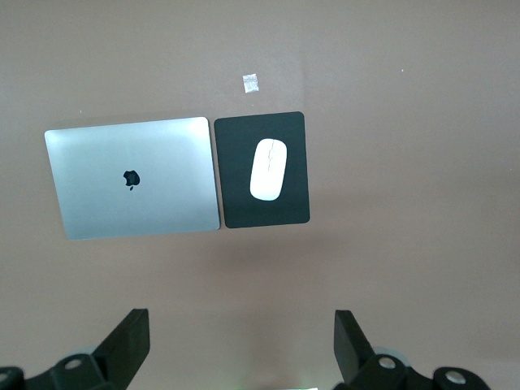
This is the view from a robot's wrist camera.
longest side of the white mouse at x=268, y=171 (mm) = 114
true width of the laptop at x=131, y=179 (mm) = 211
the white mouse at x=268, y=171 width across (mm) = 60
